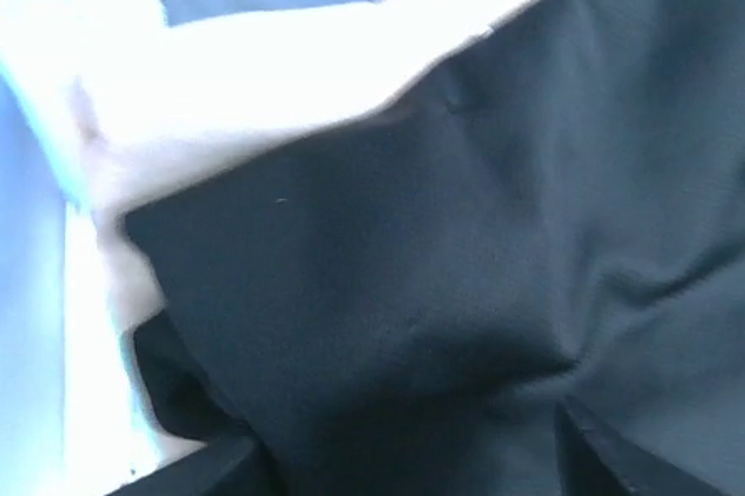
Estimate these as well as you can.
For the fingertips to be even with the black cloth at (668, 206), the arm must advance 59 mm.
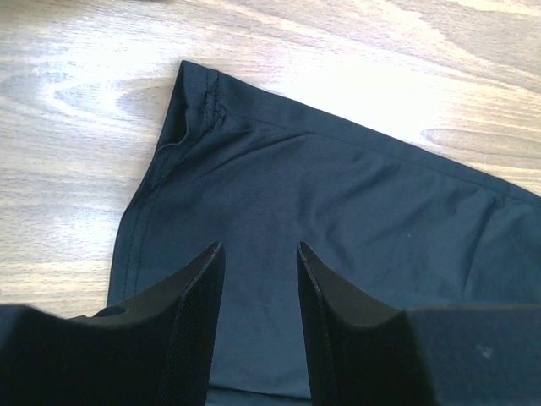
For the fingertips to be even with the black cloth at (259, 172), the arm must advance 62 mm.
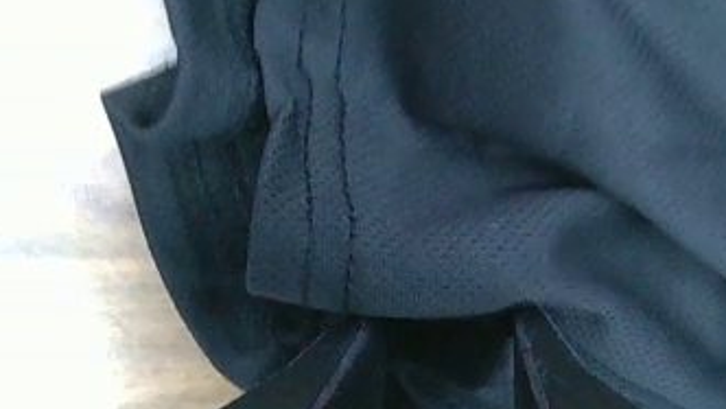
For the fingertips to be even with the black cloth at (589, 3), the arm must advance 31 mm.
